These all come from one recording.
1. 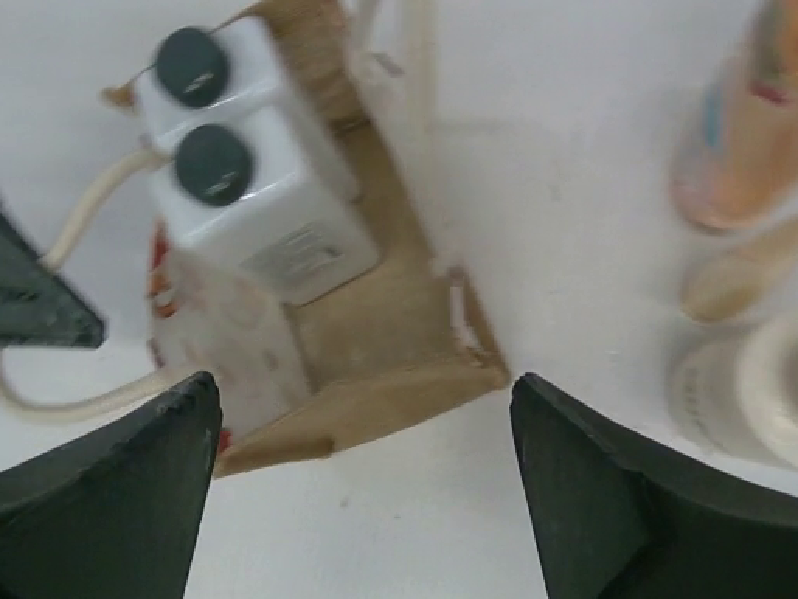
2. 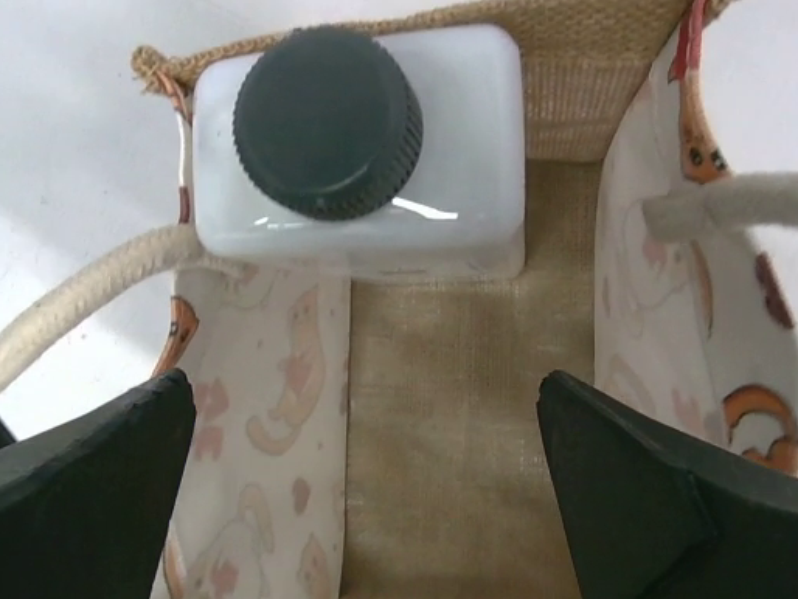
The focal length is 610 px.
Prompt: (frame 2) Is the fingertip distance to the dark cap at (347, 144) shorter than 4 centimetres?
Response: Nope.

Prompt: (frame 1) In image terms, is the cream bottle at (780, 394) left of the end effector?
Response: Nope.

